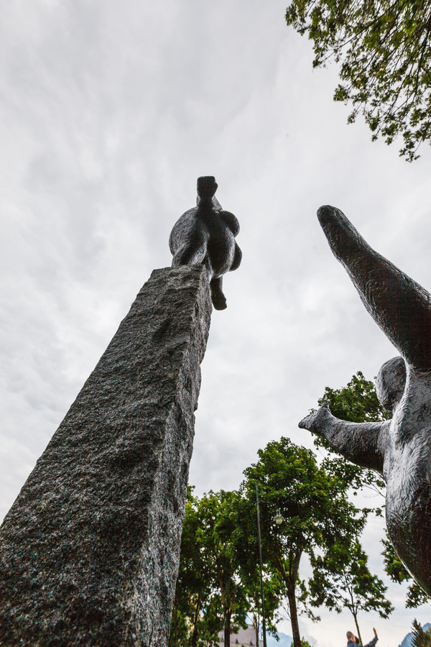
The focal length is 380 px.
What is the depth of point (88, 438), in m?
1.798
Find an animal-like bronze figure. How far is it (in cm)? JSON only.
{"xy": [207, 239], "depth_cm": 352.0}
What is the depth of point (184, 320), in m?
2.309
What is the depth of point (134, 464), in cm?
164.7
